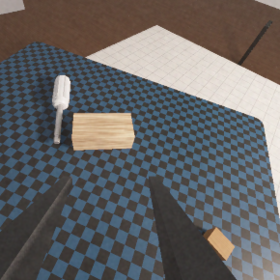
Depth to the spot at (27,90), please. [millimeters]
The camera is 287mm from the spot at (27,90).
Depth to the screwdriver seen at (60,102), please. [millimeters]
The camera is 261mm from the screwdriver seen at (60,102).
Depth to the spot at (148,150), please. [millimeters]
The camera is 271mm from the spot at (148,150).
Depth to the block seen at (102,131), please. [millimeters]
The camera is 237mm from the block seen at (102,131).
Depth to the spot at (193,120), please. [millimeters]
The camera is 326mm from the spot at (193,120).
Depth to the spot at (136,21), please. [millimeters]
The camera is 1919mm from the spot at (136,21).
